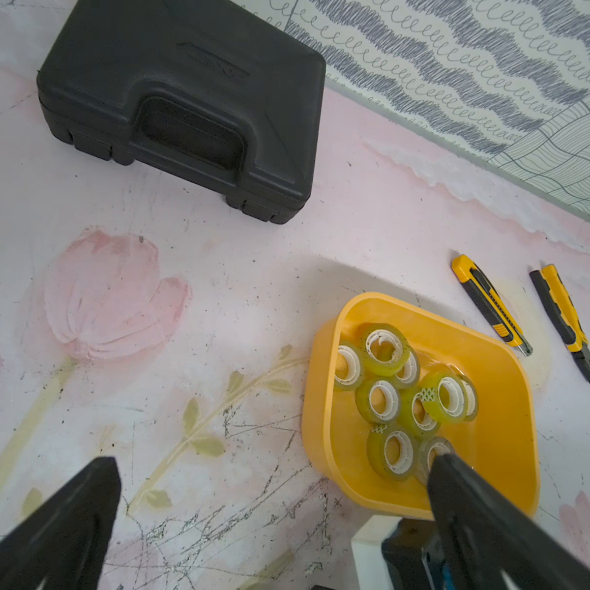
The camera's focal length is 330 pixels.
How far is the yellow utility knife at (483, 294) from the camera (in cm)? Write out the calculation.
Actual span ≈ 15.9 cm
Opposite edges: (457, 257), (527, 356)
Apparent span = √((527 - 457)² + (356 - 257)²) = 121 px
Depth = focal length × actual span / apparent span = 330 × 15.9 / 121 = 43.4 cm
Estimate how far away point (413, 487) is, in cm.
32.4
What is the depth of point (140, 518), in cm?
24.2
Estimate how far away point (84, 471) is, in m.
0.09
